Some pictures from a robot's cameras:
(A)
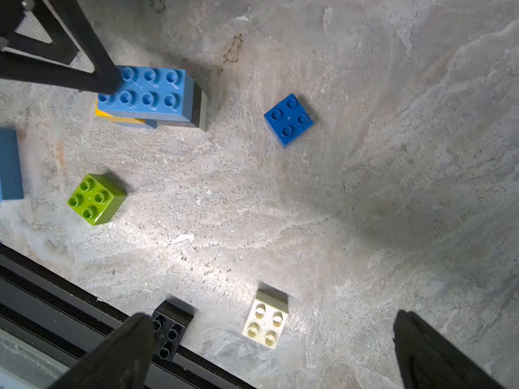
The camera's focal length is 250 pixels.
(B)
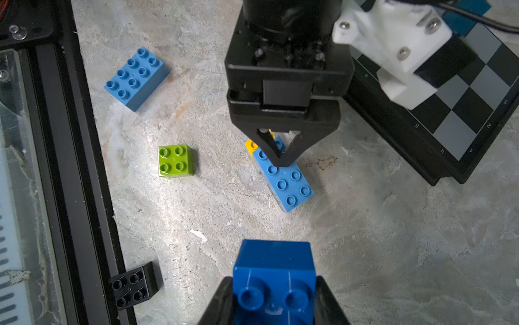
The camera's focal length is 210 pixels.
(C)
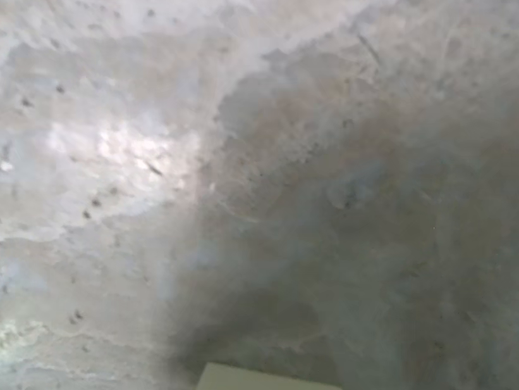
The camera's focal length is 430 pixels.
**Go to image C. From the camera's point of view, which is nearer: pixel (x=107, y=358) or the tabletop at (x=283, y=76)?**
tabletop at (x=283, y=76)

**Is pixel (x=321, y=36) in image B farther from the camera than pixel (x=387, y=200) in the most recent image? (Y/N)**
Y

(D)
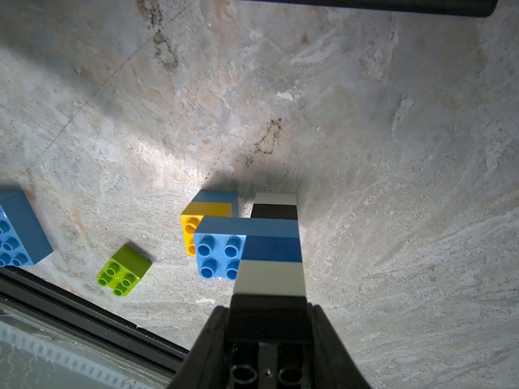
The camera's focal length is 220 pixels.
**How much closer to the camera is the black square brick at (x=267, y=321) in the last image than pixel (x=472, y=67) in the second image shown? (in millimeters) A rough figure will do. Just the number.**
170

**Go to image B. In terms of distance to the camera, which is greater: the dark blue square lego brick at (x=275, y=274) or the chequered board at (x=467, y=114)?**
chequered board

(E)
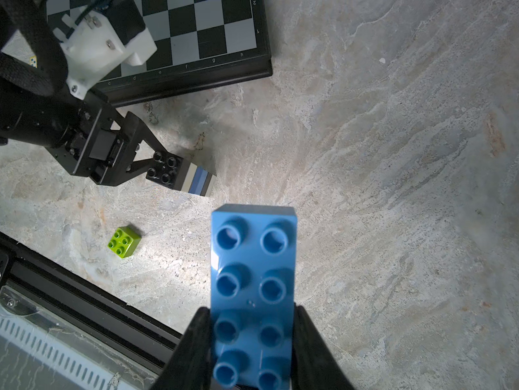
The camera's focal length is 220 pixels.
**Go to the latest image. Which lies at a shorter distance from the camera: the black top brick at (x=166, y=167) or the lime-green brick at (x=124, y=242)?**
black top brick

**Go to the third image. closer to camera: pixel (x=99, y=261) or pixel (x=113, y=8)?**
pixel (x=113, y=8)

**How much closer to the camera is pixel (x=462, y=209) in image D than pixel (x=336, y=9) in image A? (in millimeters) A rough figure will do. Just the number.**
52

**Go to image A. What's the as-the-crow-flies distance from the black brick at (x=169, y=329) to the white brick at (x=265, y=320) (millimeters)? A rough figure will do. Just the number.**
83

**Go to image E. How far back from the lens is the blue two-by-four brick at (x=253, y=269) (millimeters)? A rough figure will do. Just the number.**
76

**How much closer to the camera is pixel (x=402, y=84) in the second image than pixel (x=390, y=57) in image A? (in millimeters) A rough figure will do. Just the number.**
99

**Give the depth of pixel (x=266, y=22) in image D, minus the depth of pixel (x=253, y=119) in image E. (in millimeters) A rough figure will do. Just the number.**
-194

